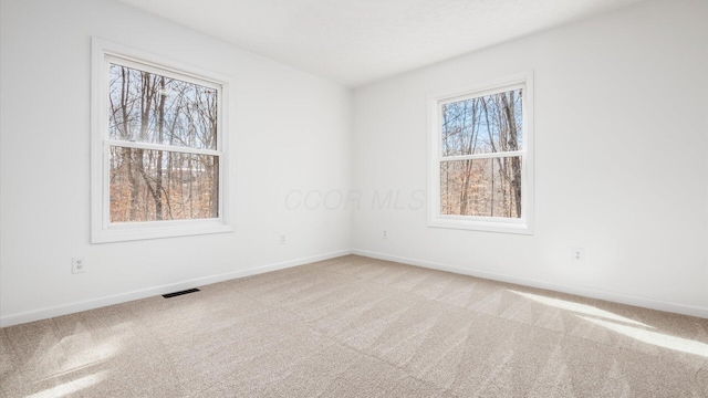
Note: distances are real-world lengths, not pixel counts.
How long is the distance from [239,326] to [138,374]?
2.21 ft

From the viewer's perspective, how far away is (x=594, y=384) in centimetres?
158

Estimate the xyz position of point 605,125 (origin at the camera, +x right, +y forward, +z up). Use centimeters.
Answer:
(221, 281, 65)

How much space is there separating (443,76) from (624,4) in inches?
66.7

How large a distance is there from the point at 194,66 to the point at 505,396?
3623 mm

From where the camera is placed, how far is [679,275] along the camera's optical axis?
2.52 m

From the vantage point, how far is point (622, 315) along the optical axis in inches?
97.4

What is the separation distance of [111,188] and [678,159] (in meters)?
4.65

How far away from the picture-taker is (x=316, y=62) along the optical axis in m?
3.91

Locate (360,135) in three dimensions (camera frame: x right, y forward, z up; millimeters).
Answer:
(92, 4836, 964)

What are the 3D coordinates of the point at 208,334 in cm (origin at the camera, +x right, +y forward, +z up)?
(-97, 213, -90)

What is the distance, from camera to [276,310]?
258 centimetres

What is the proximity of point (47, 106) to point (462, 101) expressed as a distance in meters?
3.94

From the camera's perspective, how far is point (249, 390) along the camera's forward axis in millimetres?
1526

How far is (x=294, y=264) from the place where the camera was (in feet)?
13.5

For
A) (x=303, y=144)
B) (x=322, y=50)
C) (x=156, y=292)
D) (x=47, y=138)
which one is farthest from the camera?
(x=303, y=144)

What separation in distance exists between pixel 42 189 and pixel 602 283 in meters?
4.63

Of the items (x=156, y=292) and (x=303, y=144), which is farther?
(x=303, y=144)

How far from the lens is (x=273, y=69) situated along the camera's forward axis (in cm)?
386

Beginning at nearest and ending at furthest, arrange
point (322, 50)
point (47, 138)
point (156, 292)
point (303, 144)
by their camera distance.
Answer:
point (47, 138)
point (156, 292)
point (322, 50)
point (303, 144)

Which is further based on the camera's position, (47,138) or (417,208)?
(417,208)

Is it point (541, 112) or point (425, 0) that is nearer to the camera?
point (425, 0)

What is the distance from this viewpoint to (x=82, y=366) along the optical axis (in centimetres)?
172
